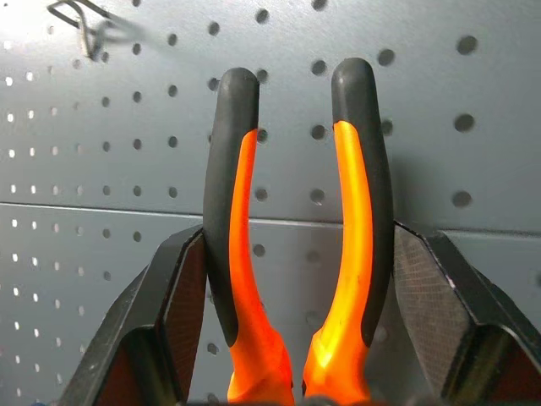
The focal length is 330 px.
Query: Quick one: depth of the bare metal hook at column 80, row 21?
Result: 0.192 m
Query: Need the closer of pixel column 40, row 271 and pixel column 464, row 375 to the camera.
Result: pixel column 464, row 375
Query: delta depth pixel column 172, row 226 vs the orange-and-black-handled pliers at column 356, row 228?
Result: 0.084 m
Query: Quick one: depth of pixel column 38, row 370?
Result: 0.231 m
Query: Of pixel column 294, row 18 and pixel column 20, row 114, which has the smaller depth?
Result: pixel column 294, row 18
Query: What is the distance between the camera and pixel column 177, row 74?
Result: 0.162 m
Query: Estimate the distance that separates the bare metal hook at column 80, row 21 and pixel column 464, row 375.
Result: 0.239 m
Query: Distance between pixel column 294, row 18 and the orange-and-black-handled pliers at column 356, row 228 please
Result: 0.098 m
